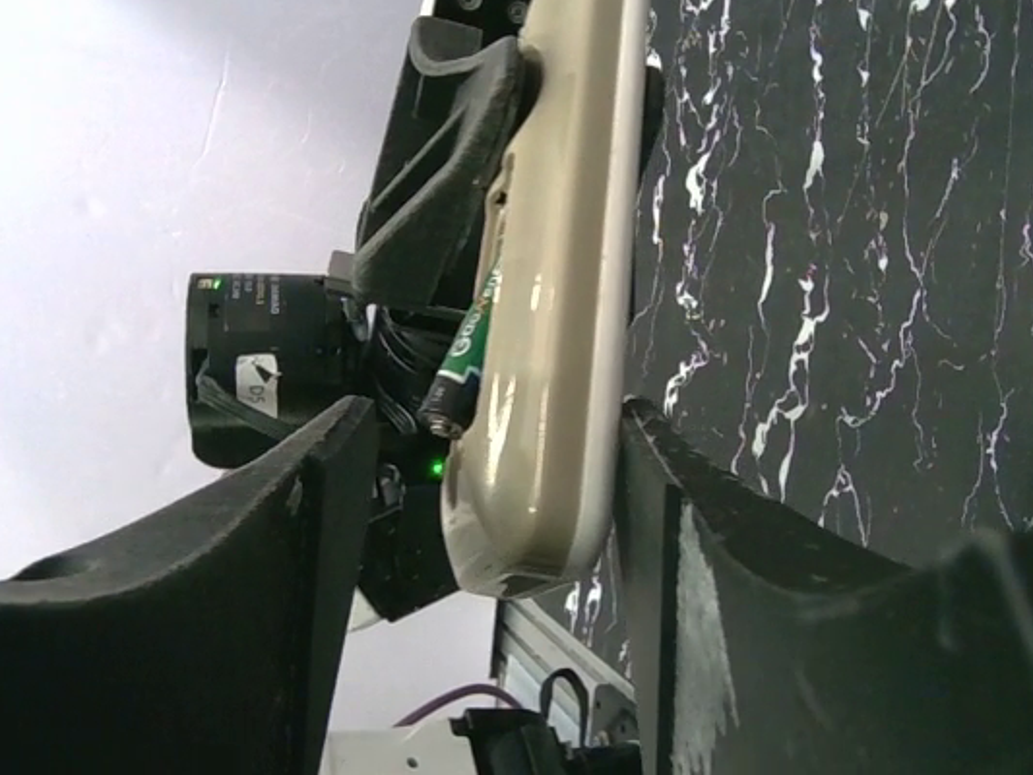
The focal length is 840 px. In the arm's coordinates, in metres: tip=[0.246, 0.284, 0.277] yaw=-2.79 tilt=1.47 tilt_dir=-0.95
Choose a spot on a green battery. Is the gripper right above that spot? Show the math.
Green battery: pixel (454, 396)
Spot straight below the gripper: (488, 417)
Error right in the picture ≈ 0.002 m
Error up in the picture ≈ 0.002 m
Picture right, in the arm's axes = (cos(yaw), sin(yaw)) = (cos(-2.79), sin(-2.79)) = (-0.939, -0.344)
Picture up, in the arm's axes = (-sin(yaw), cos(yaw)) = (0.344, -0.939)
Move = error right × picture right + error up × picture up = 0.002 × (-0.939, -0.344) + 0.002 × (0.344, -0.939) = (-0.001, -0.003) m
Goal = tip + move = (0.246, 0.284) + (-0.001, -0.003) = (0.245, 0.281) m
Distance to move = √((-0.001)² + (-0.003)²) = 0.003 m
Lined up (within 0.02 m)? 0.003 < 0.02, so yes
